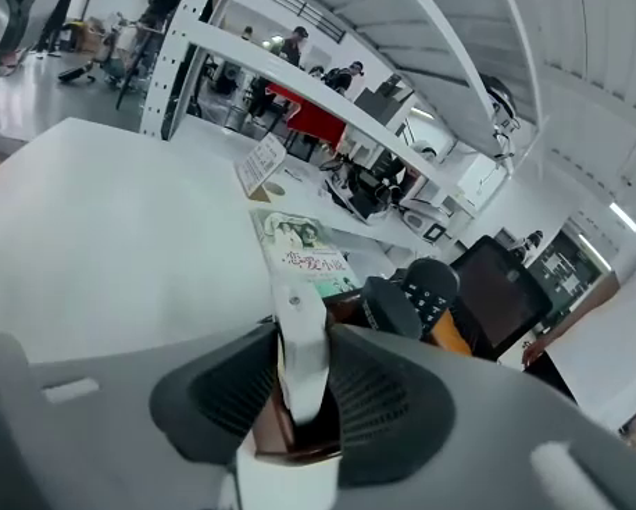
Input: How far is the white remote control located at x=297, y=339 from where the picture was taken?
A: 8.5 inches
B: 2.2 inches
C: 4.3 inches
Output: C
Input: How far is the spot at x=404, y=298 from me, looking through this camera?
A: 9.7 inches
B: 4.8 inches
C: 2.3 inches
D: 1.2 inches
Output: B
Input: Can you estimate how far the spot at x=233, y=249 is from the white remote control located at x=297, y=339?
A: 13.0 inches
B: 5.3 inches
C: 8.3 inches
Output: C
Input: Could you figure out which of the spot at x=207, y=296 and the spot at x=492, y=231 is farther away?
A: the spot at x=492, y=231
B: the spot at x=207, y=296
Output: A
